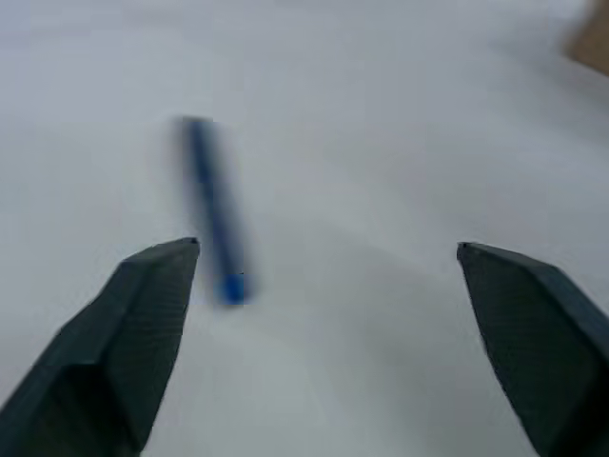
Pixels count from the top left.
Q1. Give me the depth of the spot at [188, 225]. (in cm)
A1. 16.5 cm

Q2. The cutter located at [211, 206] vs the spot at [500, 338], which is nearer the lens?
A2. The spot at [500, 338]

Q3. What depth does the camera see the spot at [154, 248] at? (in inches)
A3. 3.5 in

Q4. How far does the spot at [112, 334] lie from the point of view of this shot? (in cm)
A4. 5.9 cm

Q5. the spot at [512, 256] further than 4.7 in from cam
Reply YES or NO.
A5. NO

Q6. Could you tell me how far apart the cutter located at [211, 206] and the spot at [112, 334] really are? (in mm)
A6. 117 mm

